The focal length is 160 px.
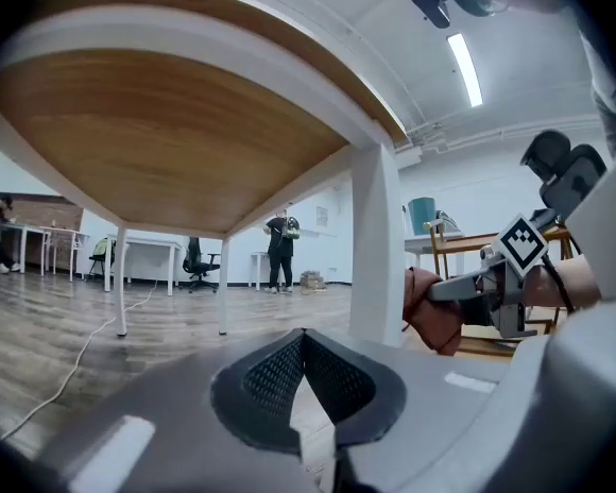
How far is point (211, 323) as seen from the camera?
1123 millimetres

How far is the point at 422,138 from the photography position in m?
2.56

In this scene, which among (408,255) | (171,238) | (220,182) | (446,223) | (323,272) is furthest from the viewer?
(323,272)

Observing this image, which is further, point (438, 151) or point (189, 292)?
point (438, 151)

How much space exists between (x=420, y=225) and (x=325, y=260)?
3.61 metres

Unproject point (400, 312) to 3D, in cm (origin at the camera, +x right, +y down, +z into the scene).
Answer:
(11.5, 8.1, 17.3)

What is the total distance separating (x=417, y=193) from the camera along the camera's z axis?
124.15 inches

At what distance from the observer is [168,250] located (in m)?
2.35

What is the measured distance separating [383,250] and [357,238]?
0.128 ft

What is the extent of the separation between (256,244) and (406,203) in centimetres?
354.8

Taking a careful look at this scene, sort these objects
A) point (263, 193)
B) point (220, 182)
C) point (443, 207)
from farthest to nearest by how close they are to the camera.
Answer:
point (443, 207)
point (263, 193)
point (220, 182)

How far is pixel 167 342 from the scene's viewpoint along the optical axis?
2.234 ft

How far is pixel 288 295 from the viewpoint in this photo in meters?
2.60

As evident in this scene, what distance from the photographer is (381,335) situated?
153 millimetres

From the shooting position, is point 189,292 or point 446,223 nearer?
point 446,223

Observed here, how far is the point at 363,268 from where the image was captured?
18.4 cm

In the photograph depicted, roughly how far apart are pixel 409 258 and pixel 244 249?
3.63 m

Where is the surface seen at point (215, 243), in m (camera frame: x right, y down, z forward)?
(-1.829, -0.061, 2.886)

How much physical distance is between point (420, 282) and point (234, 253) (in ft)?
11.02

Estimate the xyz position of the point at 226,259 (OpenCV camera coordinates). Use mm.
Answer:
(-575, 92, 1055)

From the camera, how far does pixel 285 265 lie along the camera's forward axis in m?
2.96

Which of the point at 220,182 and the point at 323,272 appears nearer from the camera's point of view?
the point at 220,182

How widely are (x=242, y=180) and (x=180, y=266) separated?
3.06m
